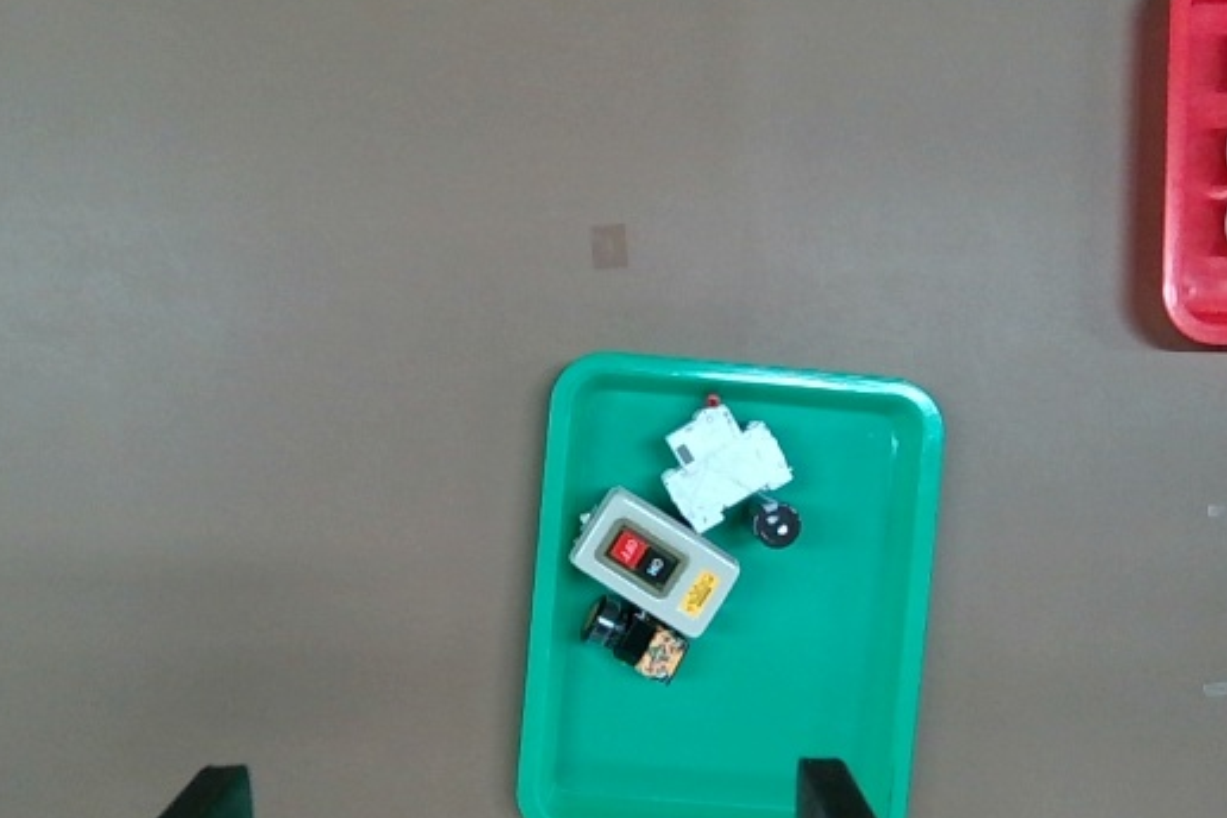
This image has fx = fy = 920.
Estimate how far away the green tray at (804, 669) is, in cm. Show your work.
Physical span ~ 26.1 cm
Edge pixels: (535, 593), (923, 628)
Span in the image = sqrt((923 - 535)**2 + (628 - 593)**2) = 390 px
Distance = focal length * physical span / span in the image = 920 * 26.1 / 390 = 61.6 cm
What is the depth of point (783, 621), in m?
0.638
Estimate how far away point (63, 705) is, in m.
0.633
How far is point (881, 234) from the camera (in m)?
0.634
